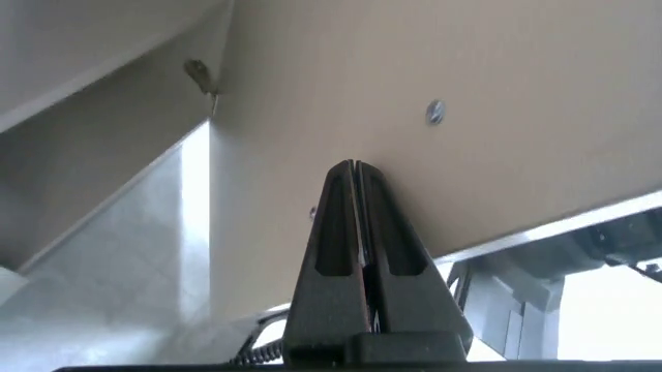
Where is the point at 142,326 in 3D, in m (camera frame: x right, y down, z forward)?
(-0.348, 0.252, 0.621)

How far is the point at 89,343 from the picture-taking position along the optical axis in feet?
1.888

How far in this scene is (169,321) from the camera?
2.115 feet

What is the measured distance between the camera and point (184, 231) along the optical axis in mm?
696

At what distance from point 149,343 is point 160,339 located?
0.064ft

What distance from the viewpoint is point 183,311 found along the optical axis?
2.168 ft

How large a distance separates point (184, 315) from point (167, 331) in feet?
0.129

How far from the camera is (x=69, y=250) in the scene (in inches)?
23.34

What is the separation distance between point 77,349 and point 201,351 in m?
0.205

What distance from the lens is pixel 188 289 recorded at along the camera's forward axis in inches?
26.58

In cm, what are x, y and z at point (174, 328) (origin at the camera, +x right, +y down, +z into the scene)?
(-30.0, 26.5, 64.6)

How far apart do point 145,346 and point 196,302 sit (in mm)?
112

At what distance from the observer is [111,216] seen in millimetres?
640

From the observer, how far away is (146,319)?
0.626 meters

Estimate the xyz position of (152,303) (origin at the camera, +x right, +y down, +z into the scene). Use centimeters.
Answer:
(-33.7, 21.5, 63.8)

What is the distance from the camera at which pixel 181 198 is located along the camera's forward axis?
0.708 metres
